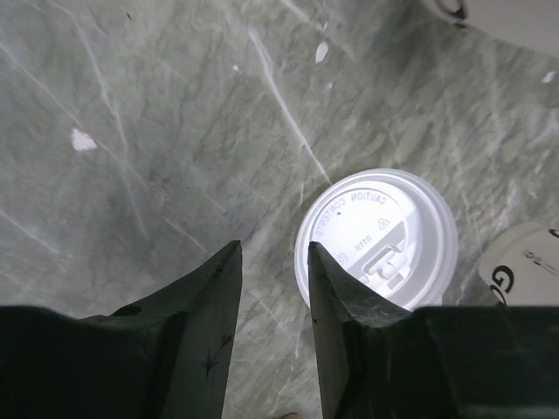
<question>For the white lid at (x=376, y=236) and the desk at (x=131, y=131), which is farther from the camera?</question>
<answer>The white lid is farther.</answer>
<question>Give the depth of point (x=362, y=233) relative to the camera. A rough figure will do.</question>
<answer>199 millimetres from the camera.</answer>
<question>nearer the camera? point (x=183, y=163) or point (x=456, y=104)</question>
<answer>Point (x=183, y=163) is closest.</answer>
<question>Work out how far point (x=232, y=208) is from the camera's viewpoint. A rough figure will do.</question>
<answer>176 millimetres, roughly.</answer>
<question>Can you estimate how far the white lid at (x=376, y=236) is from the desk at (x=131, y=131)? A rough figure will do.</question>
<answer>Approximately 140 millimetres.</answer>
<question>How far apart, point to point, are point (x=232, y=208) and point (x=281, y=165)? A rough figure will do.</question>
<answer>Around 33 millimetres, point to point.</answer>
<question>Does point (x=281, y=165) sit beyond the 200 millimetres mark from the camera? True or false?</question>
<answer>false</answer>
